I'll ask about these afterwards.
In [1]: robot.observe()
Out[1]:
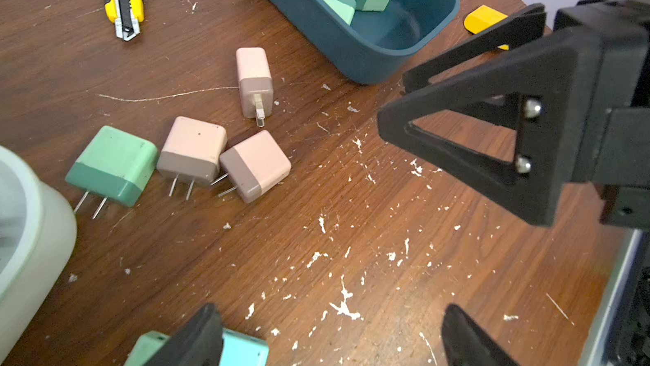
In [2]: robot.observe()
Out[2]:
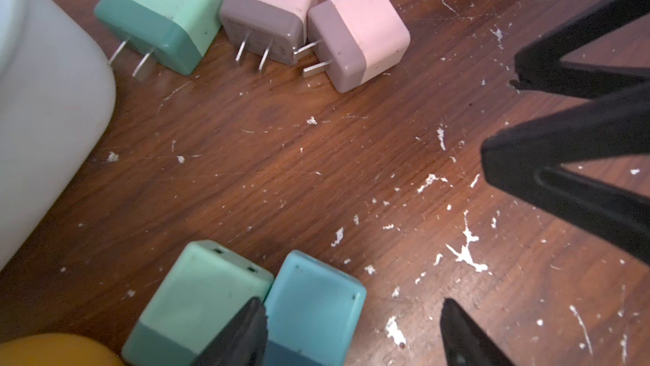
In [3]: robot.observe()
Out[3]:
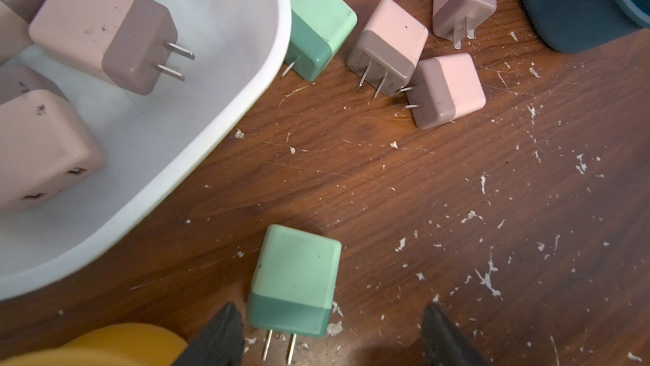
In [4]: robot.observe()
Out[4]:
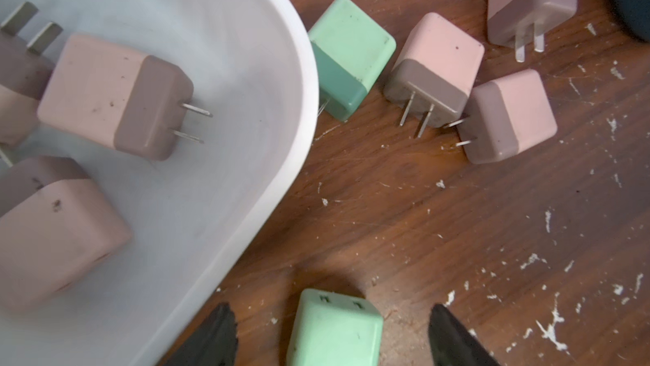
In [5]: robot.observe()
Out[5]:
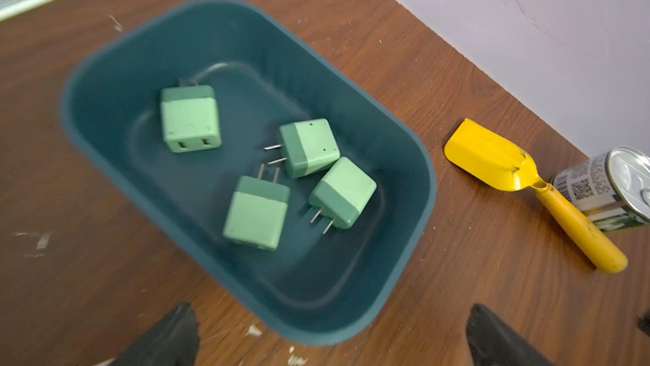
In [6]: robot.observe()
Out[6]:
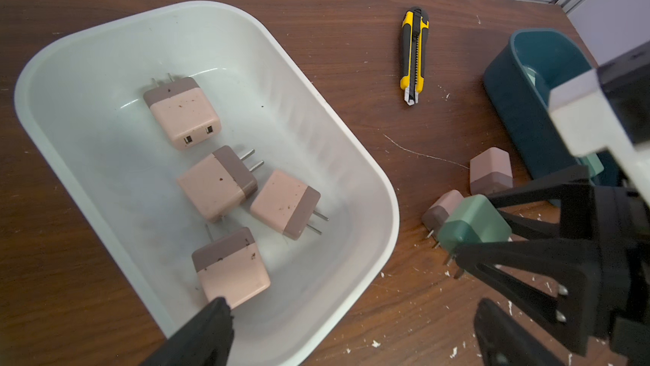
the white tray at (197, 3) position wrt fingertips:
Left: 124 mm / up: 99 mm / forward: 177 mm
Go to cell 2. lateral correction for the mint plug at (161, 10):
Left
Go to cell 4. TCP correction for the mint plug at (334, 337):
Right: 3 mm / down: 39 mm
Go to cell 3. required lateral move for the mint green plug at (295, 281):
Left
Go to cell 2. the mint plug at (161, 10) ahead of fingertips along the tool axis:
79 mm
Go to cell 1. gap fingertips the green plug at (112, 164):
192 mm
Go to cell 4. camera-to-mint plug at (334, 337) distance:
126 mm
